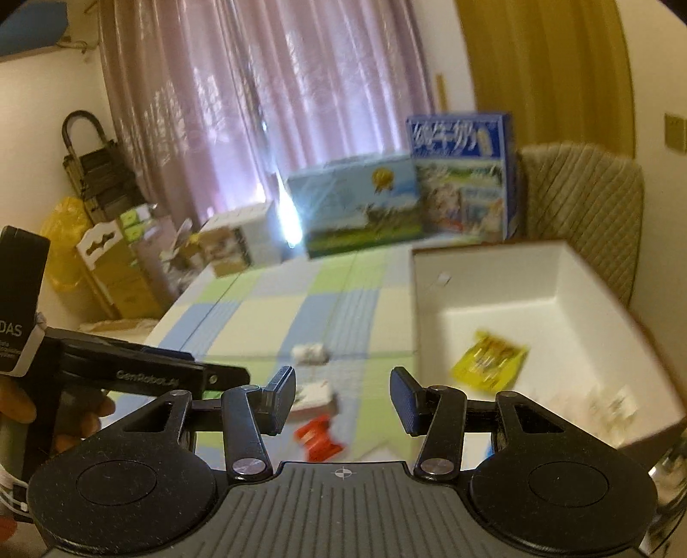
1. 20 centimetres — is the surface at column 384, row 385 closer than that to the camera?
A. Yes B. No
B.
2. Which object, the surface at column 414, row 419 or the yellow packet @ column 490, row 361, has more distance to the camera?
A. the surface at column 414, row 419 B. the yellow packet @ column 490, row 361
B.
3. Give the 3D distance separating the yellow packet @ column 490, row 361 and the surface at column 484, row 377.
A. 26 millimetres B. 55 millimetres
A.
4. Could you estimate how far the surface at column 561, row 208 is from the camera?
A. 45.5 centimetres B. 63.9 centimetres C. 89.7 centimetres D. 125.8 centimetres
B.
